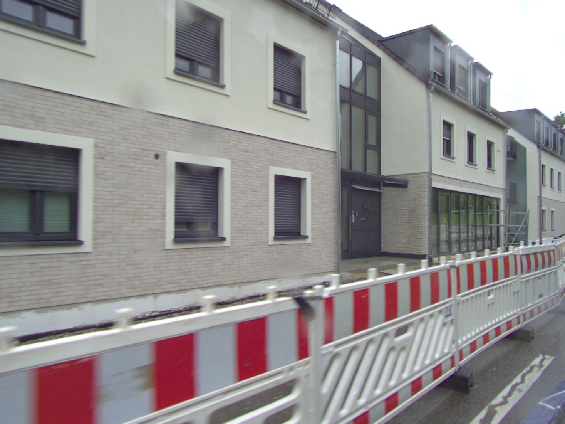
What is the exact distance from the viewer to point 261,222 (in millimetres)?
8064

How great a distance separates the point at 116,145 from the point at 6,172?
155cm

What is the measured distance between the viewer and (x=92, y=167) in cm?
551

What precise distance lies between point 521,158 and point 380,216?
16.8 m

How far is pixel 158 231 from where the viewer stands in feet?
20.6

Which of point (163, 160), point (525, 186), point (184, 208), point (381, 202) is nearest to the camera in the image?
point (163, 160)

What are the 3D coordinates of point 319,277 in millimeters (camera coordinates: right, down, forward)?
(875, 1540, 9456)

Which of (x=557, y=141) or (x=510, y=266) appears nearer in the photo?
(x=510, y=266)

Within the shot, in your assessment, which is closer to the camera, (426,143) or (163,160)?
(163,160)

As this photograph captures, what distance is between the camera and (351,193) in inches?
540

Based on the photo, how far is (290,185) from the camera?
29.4 feet

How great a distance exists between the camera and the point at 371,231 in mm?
14561

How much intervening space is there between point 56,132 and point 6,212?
1.26m

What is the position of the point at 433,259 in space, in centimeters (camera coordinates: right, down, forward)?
(524, 159, 1398)

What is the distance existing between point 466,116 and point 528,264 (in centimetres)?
1296

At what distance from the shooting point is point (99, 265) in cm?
554

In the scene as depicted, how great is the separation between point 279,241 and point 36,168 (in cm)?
493

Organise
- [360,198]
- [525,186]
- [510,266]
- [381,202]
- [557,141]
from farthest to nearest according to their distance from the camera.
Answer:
[557,141] > [525,186] > [381,202] > [360,198] > [510,266]

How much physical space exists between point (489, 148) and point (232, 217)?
15.6 meters

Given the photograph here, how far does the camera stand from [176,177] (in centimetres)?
651

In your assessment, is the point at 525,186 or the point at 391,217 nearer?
the point at 391,217

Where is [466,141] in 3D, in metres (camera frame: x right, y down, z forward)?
(7.59, -2.83, 16.80)

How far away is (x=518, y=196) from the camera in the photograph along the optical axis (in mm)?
26550
